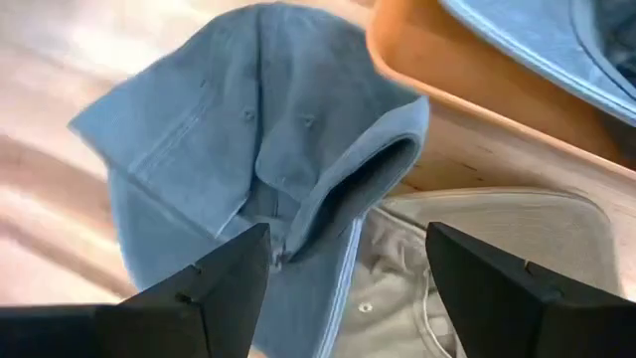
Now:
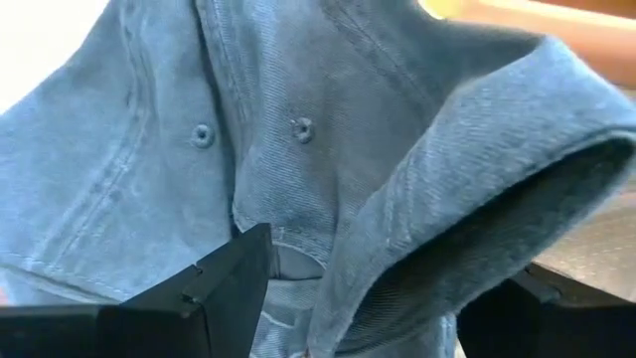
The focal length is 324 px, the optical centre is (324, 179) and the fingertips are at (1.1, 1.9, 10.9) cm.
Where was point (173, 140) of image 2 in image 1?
[229, 113]
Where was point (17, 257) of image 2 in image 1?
[125, 162]
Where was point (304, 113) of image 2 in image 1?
[311, 112]
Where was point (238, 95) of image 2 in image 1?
[274, 94]
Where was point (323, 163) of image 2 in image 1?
[315, 142]
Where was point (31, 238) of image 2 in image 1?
[134, 154]
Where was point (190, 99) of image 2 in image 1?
[245, 92]
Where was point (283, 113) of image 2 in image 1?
[298, 110]
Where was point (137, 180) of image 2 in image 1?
[198, 134]
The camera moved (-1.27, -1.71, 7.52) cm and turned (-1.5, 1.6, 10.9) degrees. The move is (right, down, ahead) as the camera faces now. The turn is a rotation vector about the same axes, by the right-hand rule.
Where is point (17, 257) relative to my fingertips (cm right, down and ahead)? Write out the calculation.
Match in image 1: (125, 162)
Lens distortion: small
Without the rotation = (125, 162) rotated by (1.5, -1.6, -10.9) degrees = (112, 193)
Disparity in x = 112 - 17 = 95 px
Pixels from centre = 112 - 324 = -212 px
Depth = (focal length * move right - pixels from centre * move ahead) / disparity = (324 * (-1.27) - (-212) * 7.52) / 95 = (-411.48 - (-1594.24)) / 95 = 1182.76 / 95 = 12.5 cm
Right of the camera: about -12.0 cm
Down from the camera: about 3.0 cm
From the fingertips = (right, down, depth) - fingertips = (-12.0, 3.0, 12.5) - (1.1, 1.9, 10.9) = (-13.1, 1.1, 1.6) cm
If I closed now, would that point be between the fingertips? no
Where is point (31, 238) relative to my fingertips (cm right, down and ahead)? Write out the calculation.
Match in image 1: (134, 154)
Lens distortion: small
Without the rotation = (134, 154) rotated by (1.5, -1.6, -10.9) degrees = (119, 183)
Disparity in x = 119 - 31 = 88 px
Pixels from centre = 119 - 324 = -205 px
Depth = (focal length * move right - pixels from centre * move ahead) / disparity = (324 * (-1.27) - (-205) * 7.52) / 88 = (-411.48 - (-1541.6)) / 88 = 1130.12 / 88 = 12.8 cm
Right of the camera = (x - centre x) * depth / focal length = (31 - 324) * 12.8 / 324 = -11.6 cm
Down from the camera = (y - centre y) * depth / focal length = (238 - 179) * 12.8 / 324 = 2.3 cm
From the fingertips = (right, down, depth) - fingertips = (-11.6, 2.3, 12.8) - (1.1, 1.9, 10.9) = (-12.7, 0.4, 1.9) cm
If I closed now, would that point be between the fingertips? no
